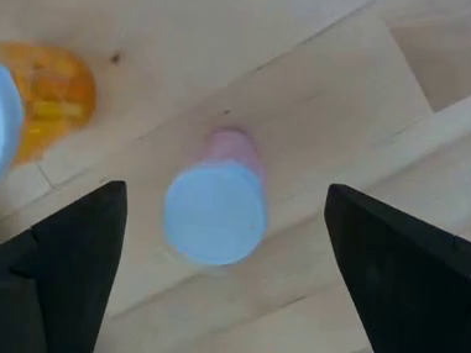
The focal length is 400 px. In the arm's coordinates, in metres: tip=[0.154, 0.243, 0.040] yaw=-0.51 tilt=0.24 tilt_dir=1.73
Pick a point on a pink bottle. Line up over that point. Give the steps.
Pink bottle: pixel (215, 205)
Where the gripper would land: (228, 204)
Gap right in the picture ≈ -0.003 m
Gap up in the picture ≈ 0.003 m
Picture right, in the arm's axes = (cos(yaw), sin(yaw)) = (cos(-0.51), sin(-0.51)) = (0.873, -0.488)
Picture up, in the arm's axes = (-sin(yaw), cos(yaw)) = (0.488, 0.873)
Move = gap right × picture right + gap up × picture up = -0.003 × (0.873, -0.488) + 0.003 × (0.488, 0.873) = (-0.001, 0.004) m
New position = tip + move = (0.154, 0.243) + (-0.001, 0.004) = (0.153, 0.247) m
Length of the move = √((-0.001)² + 0.004²) = 0.004 m
Lined up before the move (within 0.02 m)? 0.004 < 0.02, so yes
